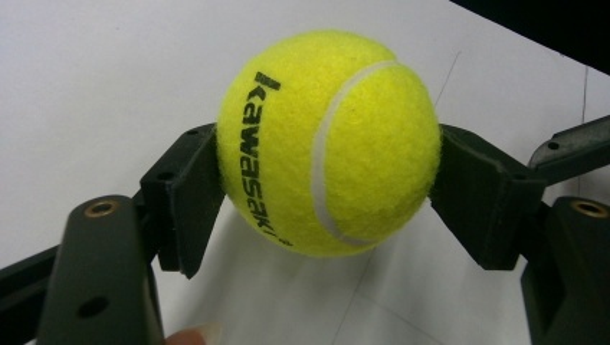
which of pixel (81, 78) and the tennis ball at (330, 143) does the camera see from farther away Pixel (81, 78).
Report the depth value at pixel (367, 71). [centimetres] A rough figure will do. 7 centimetres.
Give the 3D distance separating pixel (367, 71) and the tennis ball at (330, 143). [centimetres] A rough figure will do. 2 centimetres.
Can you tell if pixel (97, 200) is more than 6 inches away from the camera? Nope.
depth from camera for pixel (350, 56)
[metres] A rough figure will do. 0.07 metres.
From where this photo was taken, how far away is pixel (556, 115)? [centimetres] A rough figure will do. 21 centimetres.
